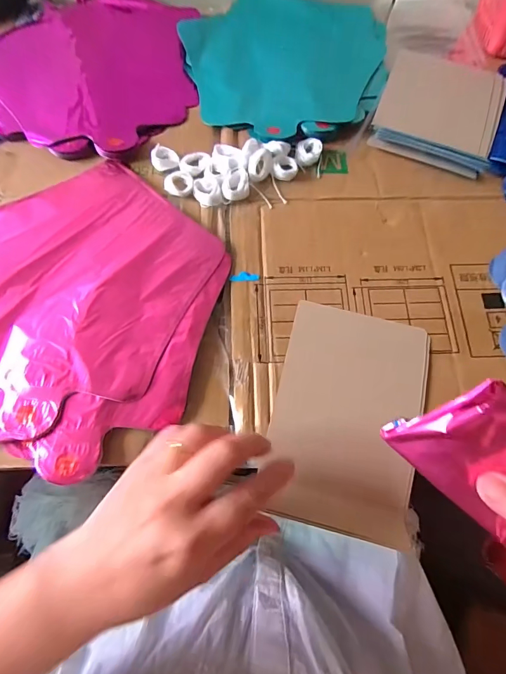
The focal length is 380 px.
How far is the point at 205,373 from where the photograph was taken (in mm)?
318

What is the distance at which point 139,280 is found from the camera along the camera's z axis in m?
0.34

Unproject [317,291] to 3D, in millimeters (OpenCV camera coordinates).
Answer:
(58, -41, 343)

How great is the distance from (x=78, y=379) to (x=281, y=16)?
0.51 meters

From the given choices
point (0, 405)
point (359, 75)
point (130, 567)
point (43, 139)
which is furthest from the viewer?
point (359, 75)

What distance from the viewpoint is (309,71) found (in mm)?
447

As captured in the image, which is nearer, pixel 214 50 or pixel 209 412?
pixel 209 412

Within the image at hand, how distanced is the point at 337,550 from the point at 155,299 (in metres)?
0.34

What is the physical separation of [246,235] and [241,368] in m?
0.13

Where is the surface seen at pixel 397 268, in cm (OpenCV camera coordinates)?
(13.3, -6.3, 35.2)

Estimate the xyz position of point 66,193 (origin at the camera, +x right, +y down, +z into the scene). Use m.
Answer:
(-0.181, -0.139, 0.370)

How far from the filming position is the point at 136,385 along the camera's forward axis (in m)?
0.30

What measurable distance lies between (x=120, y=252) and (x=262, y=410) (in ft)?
0.62

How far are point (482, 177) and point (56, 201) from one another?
0.42 meters

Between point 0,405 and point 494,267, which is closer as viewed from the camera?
point 0,405

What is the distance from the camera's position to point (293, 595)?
0.35 metres

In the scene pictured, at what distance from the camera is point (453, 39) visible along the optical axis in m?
0.49

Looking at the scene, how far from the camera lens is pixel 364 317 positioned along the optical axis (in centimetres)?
33.4

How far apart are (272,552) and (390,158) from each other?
440mm

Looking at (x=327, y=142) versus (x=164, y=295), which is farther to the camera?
(x=327, y=142)

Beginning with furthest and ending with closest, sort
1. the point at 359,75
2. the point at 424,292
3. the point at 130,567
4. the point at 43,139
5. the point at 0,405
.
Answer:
the point at 359,75 → the point at 43,139 → the point at 424,292 → the point at 0,405 → the point at 130,567

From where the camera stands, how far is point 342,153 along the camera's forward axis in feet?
1.31

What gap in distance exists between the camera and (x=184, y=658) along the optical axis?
10.90 inches
